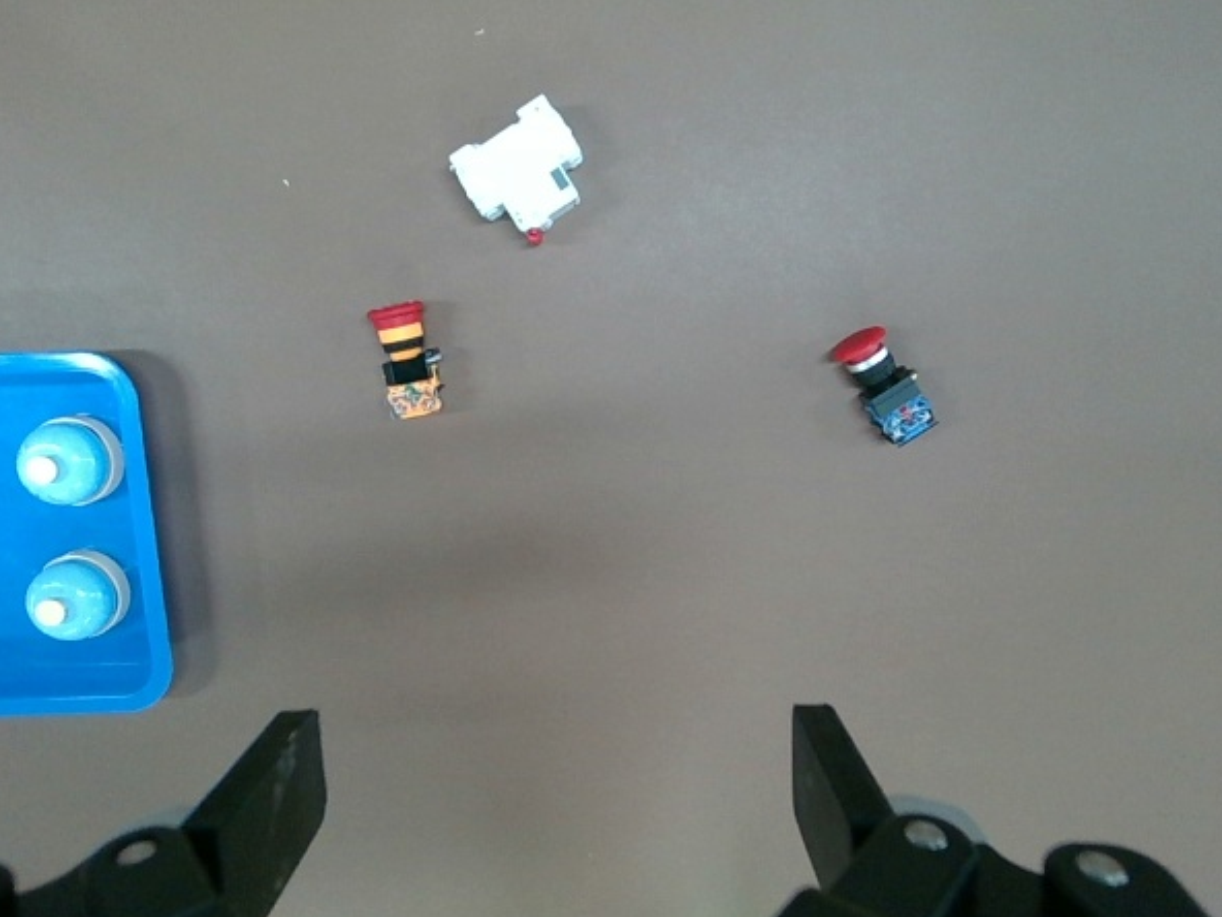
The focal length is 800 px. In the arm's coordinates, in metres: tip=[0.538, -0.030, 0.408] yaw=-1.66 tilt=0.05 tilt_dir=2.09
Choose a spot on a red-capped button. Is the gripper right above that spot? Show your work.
Red-capped button: pixel (863, 343)
Where the gripper would land: (611, 431)
Gap right in the picture ≈ 0.169 m
Gap up in the picture ≈ 0.062 m
Picture right, in the arm's axes = (cos(yaw), sin(yaw)) = (cos(-1.66), sin(-1.66)) = (-0.089, -0.996)
Picture up, in the arm's axes = (-sin(yaw), cos(yaw)) = (0.996, -0.089)
Move = gap right × picture right + gap up × picture up = 0.169 × (-0.089, -0.996) + 0.062 × (0.996, -0.089) = (0.047, -0.174) m
Target = tip + move = (0.538, -0.030) + (0.047, -0.174) = (0.585, -0.204) m
Distance to move = √(0.047² + (-0.174)²) = 0.180 m
Lined up (within 0.02 m)? 0.180 ≥ 0.02, so no
